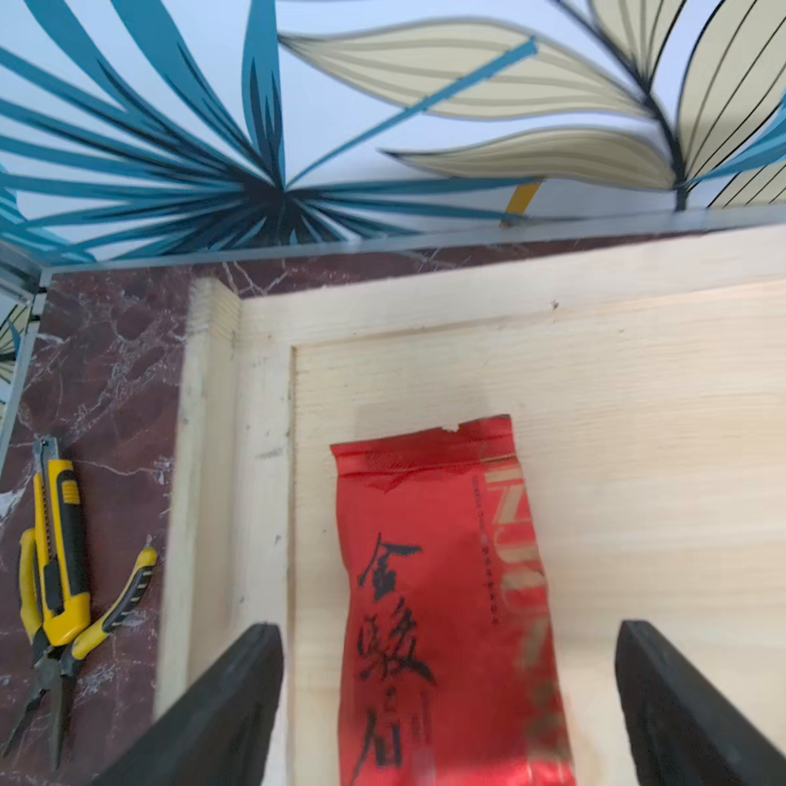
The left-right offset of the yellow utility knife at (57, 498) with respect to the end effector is thirty-two centimetres to the left.
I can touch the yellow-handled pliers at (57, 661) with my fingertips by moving twenty-nine centimetres to the left, twenty-three centimetres down and fifteen centimetres forward.
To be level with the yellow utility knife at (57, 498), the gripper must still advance twenty-two centimetres.
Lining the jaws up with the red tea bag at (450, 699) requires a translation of zero centimetres to the right and two centimetres down.
